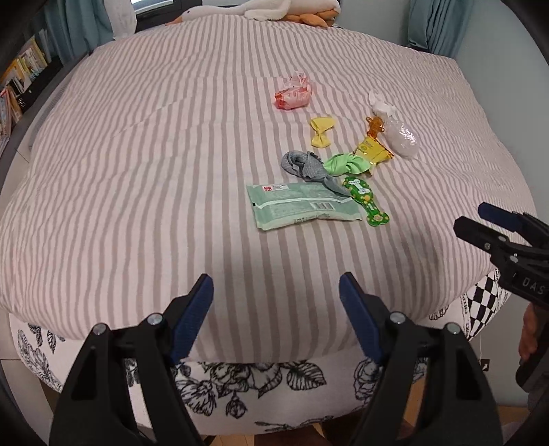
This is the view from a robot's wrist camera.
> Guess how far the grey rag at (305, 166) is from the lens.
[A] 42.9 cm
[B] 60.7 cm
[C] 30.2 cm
C
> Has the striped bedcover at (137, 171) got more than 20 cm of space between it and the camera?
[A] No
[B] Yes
B
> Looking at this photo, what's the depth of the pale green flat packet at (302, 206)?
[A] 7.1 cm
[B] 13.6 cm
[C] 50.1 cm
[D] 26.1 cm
D
